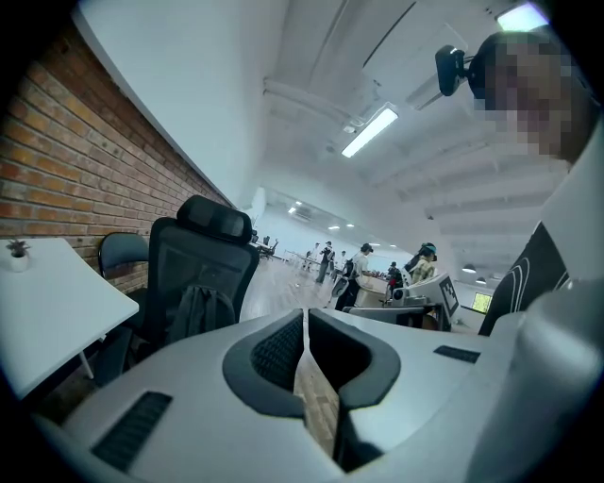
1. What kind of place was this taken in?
A large, bright indoor workspace
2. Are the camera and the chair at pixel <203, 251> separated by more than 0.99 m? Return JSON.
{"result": false}
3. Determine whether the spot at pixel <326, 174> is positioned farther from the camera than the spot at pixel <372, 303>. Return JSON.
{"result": true}
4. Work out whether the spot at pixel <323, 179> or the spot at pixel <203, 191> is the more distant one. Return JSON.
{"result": "spot at pixel <323, 179>"}
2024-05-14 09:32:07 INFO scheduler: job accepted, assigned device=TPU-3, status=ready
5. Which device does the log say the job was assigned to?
The log says the job was assigned to TPU-3.
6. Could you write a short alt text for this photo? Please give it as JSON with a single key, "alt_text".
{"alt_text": "Fisheye view from a gripper in a bright open room with a brick wall, a mesh-backed chair, a white table and people in the background"}
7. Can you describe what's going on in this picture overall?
This is a wide fisheye view of a bright indoor space, with a dark gripper in the foreground. A brick wall, a white table and a black chair are on the left, while several people stand farther back in the room. Someone whose face is blurred out is close to the camera at the upper right.
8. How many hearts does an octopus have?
An octopus has three hearts.
